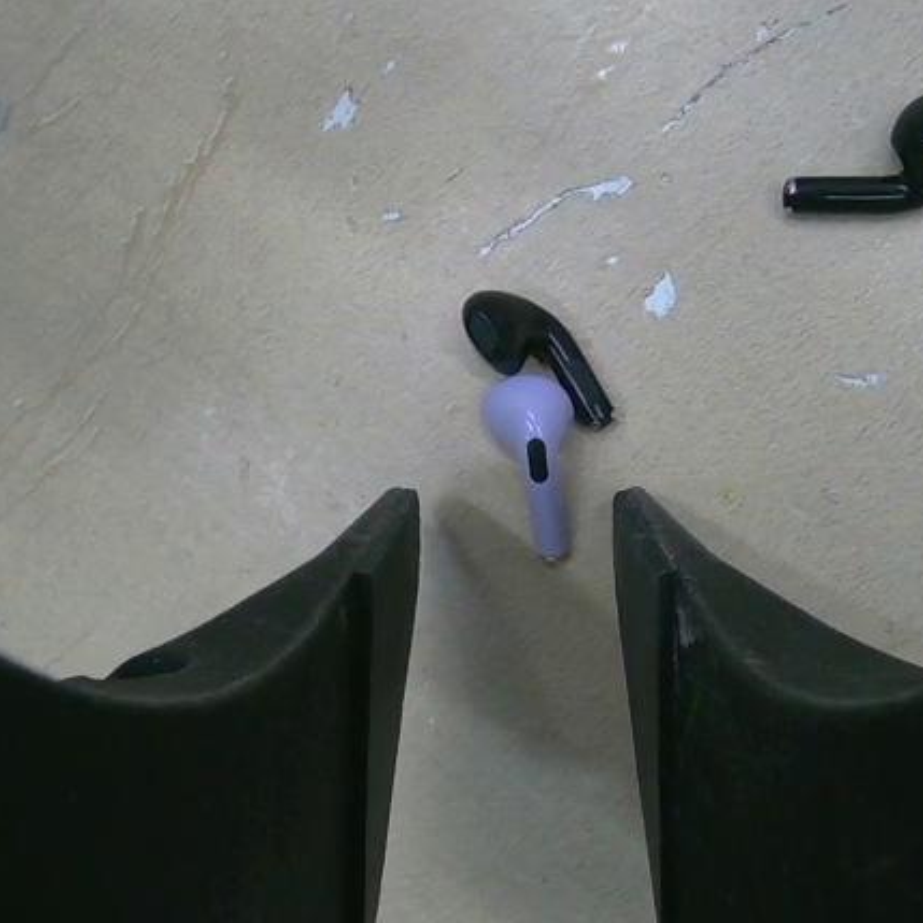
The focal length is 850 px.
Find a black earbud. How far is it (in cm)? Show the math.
Position in the image: (510, 330)
Edge pixels: (466, 305), (606, 394)
Apparent size = sqrt((606 - 466)^2 + (394 - 305)^2) = 166 px
Real size: about 3.0 cm
Distance = focal length * real size / apparent size = 850 * 3.0 / 166 = 15.4 cm
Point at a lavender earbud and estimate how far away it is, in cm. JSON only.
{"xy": [530, 412], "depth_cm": 14.8}
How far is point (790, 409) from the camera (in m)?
0.147
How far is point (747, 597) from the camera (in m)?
0.095
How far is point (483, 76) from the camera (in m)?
0.157
